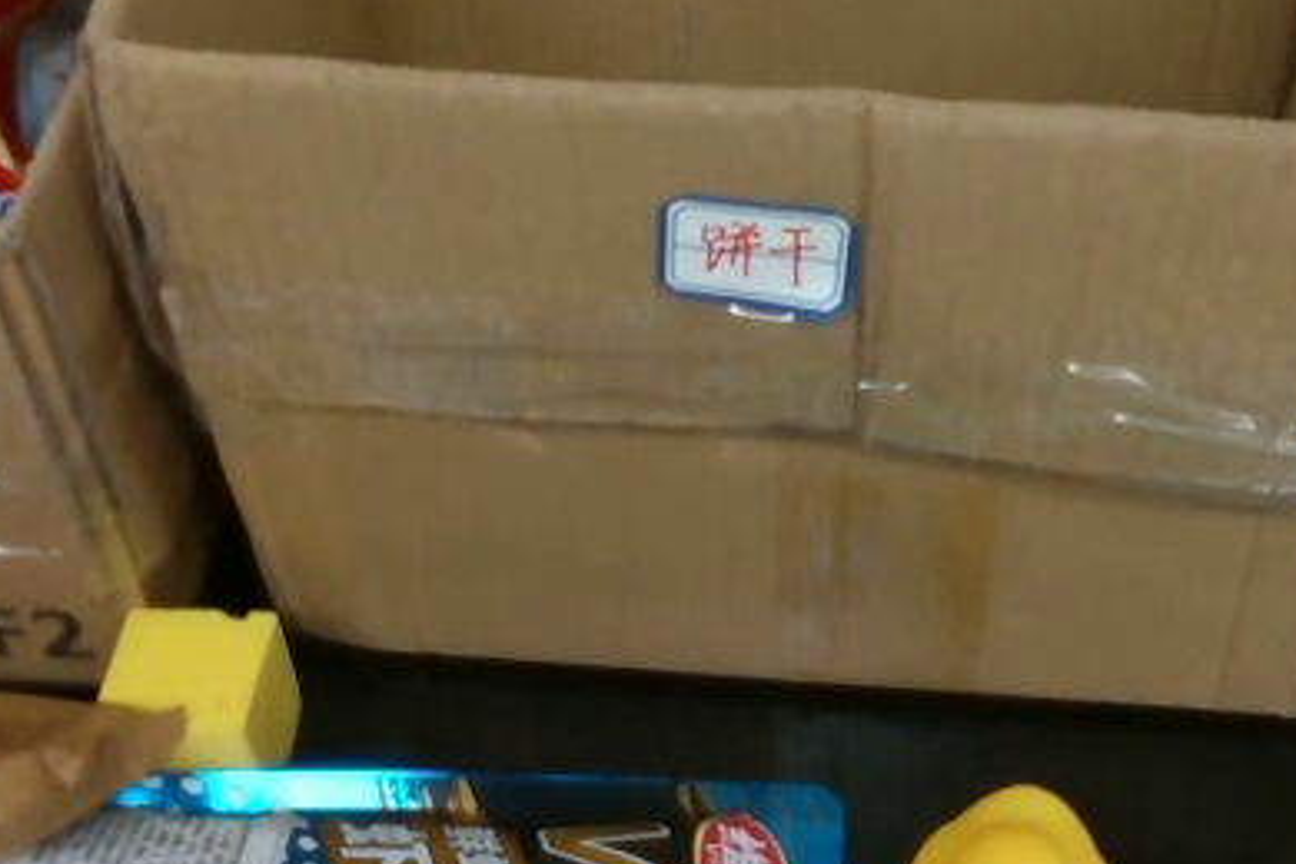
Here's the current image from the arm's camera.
How long is the white label near (756, 257) from one end to the other? Use cm.
Somewhere around 4 centimetres.
